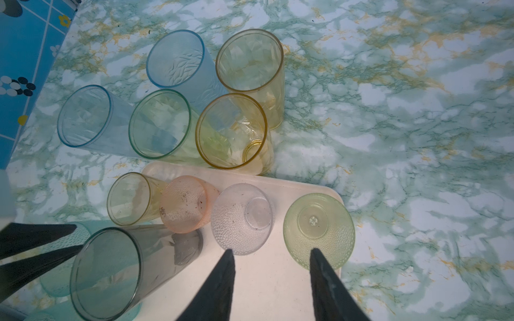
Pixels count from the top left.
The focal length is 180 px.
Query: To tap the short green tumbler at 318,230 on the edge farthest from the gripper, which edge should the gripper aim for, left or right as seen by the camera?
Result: Right.
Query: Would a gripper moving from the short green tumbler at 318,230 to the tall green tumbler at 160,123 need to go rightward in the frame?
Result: No.
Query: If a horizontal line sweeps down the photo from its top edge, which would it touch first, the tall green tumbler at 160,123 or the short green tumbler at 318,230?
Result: The tall green tumbler.
